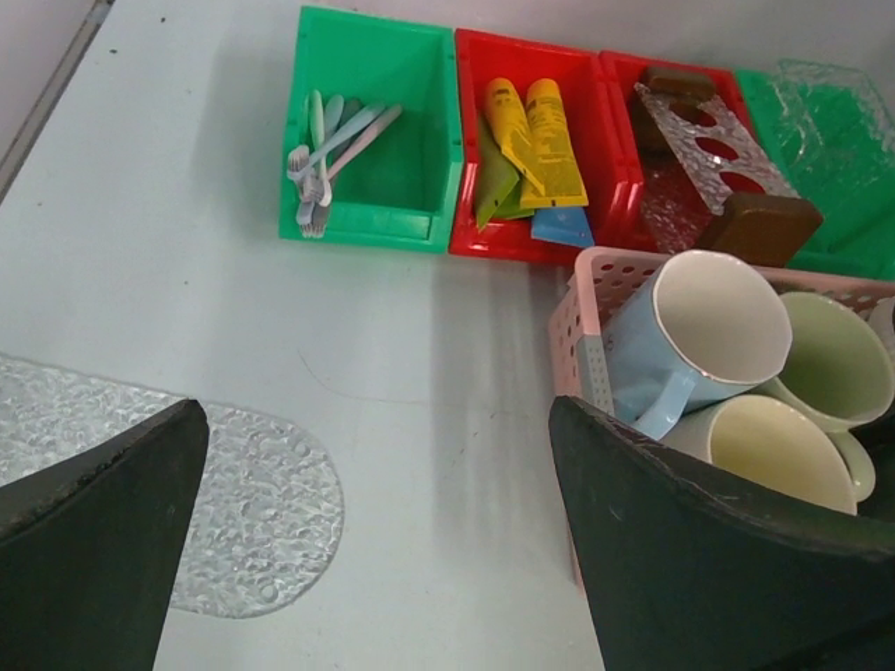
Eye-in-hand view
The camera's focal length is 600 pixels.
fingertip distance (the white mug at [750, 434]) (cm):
29.7
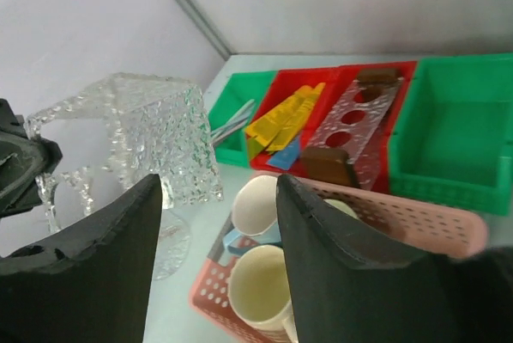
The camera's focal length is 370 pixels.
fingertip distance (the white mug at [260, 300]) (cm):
34.4
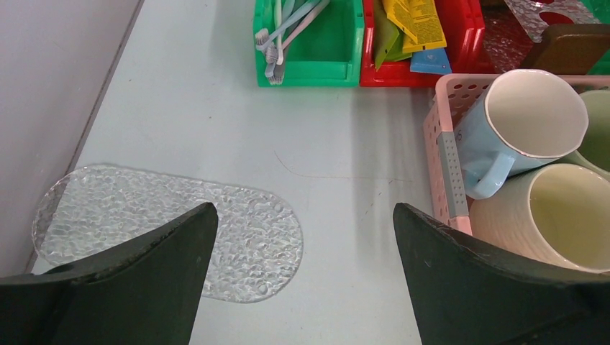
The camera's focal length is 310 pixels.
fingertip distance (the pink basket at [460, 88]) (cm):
25.3
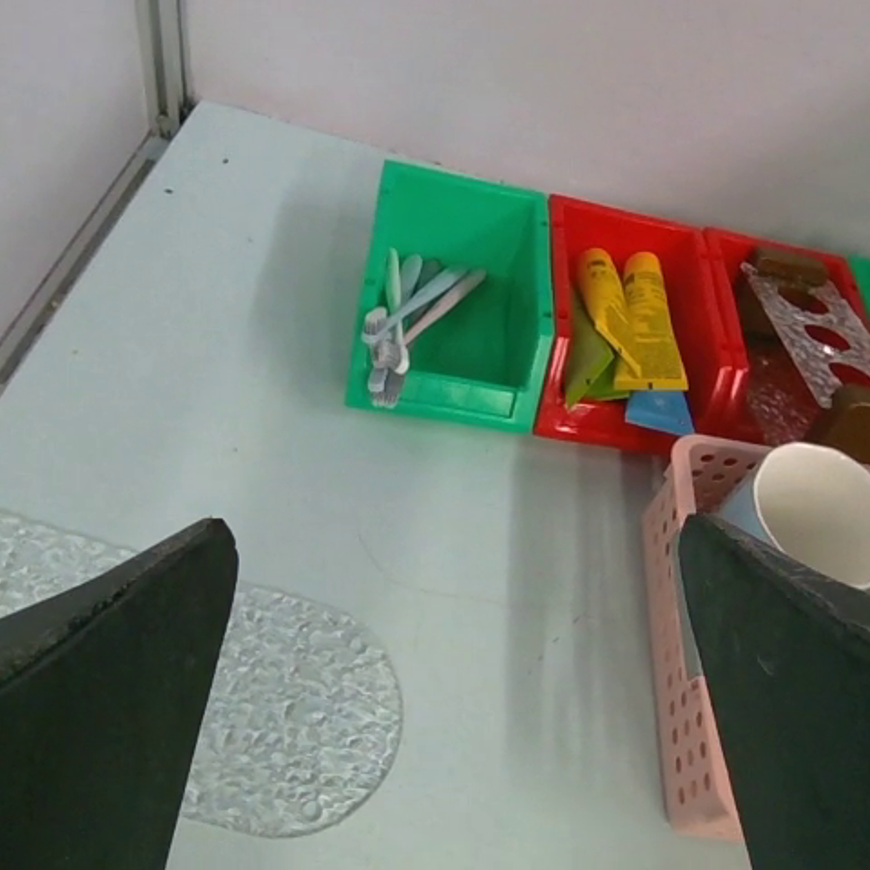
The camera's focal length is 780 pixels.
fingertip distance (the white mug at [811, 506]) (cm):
33.6
